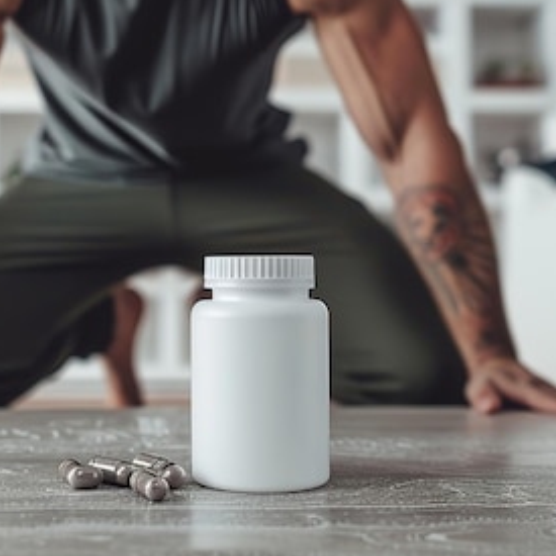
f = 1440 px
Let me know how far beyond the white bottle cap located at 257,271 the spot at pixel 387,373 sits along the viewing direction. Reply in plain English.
Close to 13.4 inches.
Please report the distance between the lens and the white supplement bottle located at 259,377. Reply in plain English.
27.4 inches from the camera.
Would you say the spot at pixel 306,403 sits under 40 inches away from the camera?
yes
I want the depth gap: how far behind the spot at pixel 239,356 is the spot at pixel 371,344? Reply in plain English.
The gap is 13.8 inches.
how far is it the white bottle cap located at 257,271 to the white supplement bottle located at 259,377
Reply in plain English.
Straight line: 2.0 inches.
